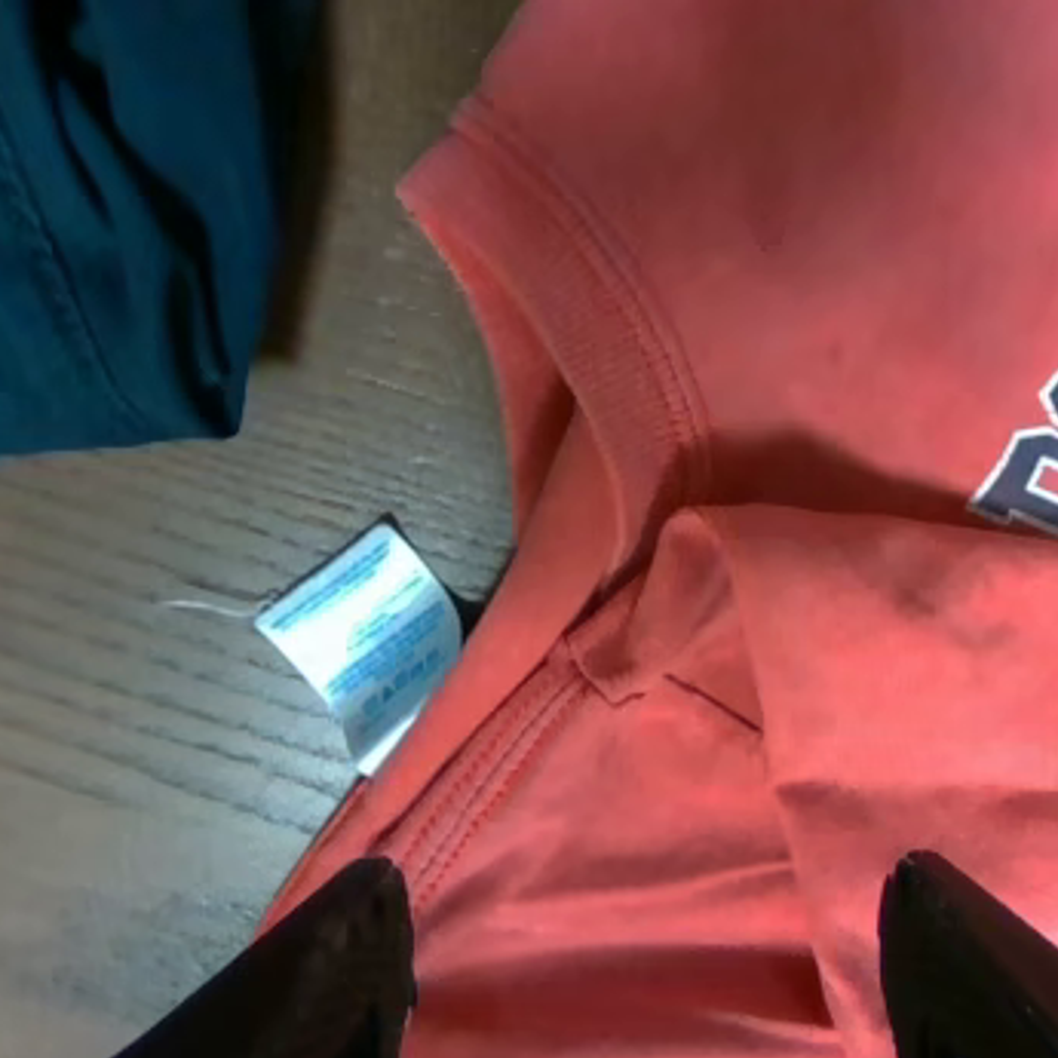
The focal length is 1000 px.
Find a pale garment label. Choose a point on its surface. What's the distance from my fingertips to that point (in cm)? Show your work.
Where the fingertips would meet: pixel (638, 906), depth ≈ 9.5 cm
Pale garment label: pixel (366, 627), depth ≈ 19.1 cm
Ahead = object depth − fingertip depth = 19.1 − 9.5 = 9.6 cm
Right of the fingertips ≈ -5.3 cm
Down from the fingertips ≈ -2.0 cm
Total distance = √(ahead² + right² + down²) = √(9.6² + (-5.3)² + (-2.0)²) = 11.1 cm
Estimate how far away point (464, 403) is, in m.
0.18
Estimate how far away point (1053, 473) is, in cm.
19.1
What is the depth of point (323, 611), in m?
0.19
